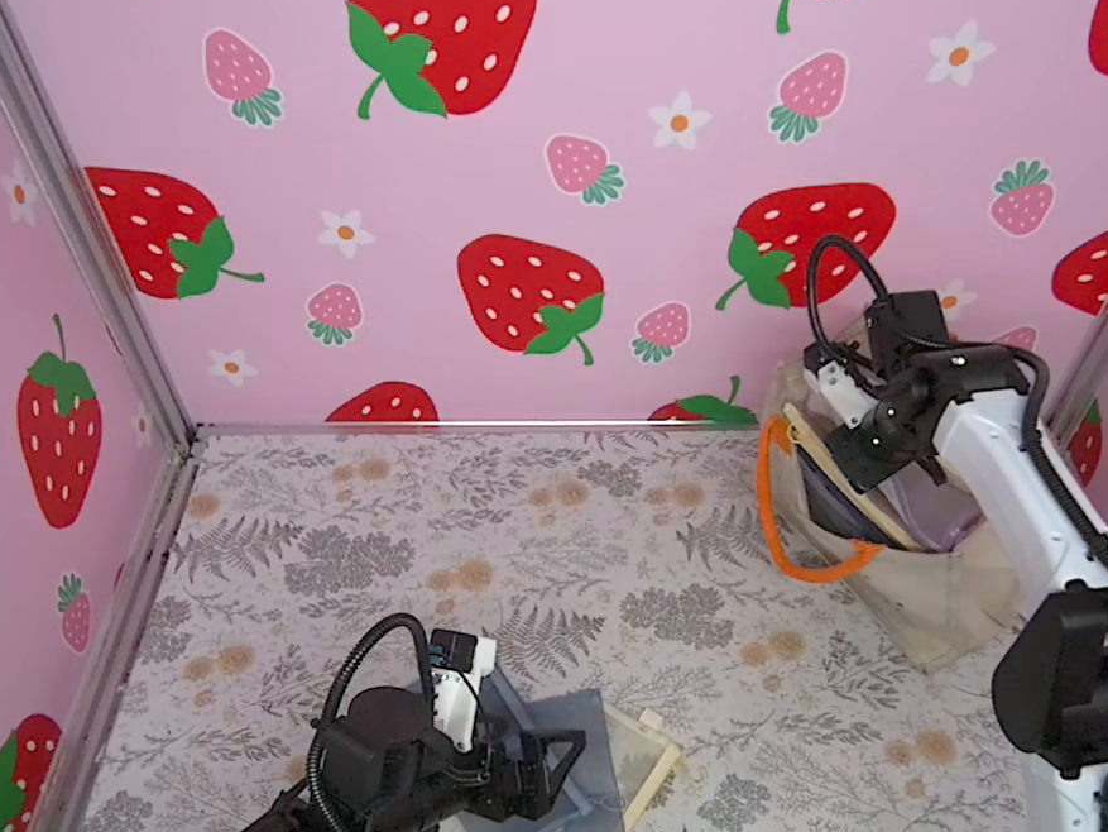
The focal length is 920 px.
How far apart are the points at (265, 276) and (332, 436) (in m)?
0.233
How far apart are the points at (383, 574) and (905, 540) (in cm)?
58.2
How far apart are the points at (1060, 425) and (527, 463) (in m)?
0.722
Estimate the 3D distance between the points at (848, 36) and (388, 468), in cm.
71.6
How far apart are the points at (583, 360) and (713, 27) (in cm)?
42.9
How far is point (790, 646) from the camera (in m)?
1.025
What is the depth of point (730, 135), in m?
0.969
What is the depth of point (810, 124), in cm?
95.9
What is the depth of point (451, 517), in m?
1.149
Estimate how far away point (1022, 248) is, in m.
1.067
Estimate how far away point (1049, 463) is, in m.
0.633
